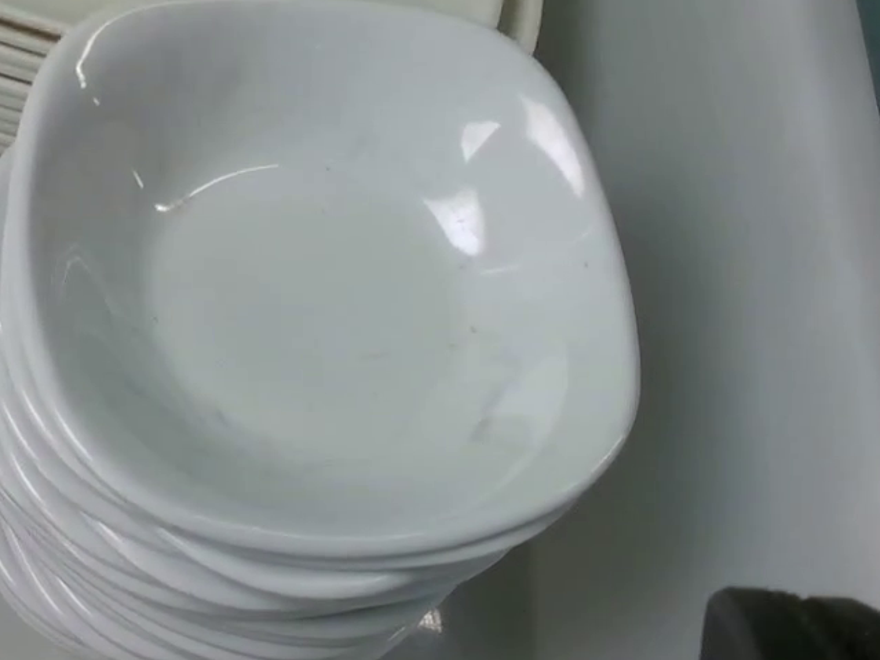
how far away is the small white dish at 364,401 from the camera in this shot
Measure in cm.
About 25.9 cm.
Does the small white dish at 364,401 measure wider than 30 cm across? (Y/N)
N.
